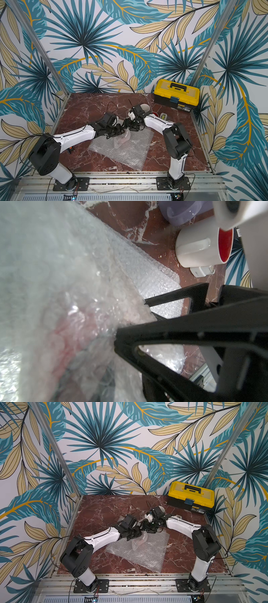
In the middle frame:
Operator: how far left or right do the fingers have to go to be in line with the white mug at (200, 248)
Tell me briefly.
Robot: Something like 121mm right.
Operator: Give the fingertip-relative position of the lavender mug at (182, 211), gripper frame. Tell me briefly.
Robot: Approximately 79mm right, 123mm up and 140mm forward.
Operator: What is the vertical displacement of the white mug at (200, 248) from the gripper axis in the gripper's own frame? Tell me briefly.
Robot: About 76mm up.
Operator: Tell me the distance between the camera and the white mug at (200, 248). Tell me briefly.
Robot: Roughly 191mm.
